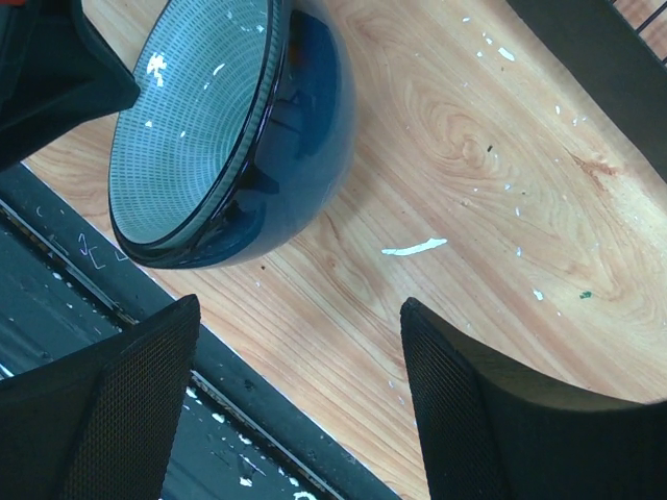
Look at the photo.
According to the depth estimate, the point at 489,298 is 0.244 metres from the camera.
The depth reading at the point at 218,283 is 0.243 metres.
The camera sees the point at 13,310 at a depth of 0.244 metres.
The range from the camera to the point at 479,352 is 0.099 metres.
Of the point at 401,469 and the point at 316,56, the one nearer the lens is the point at 316,56.
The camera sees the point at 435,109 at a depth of 0.229 metres.
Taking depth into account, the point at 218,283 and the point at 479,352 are 0.172 metres apart.
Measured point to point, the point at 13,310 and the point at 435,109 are 0.255 metres apart.
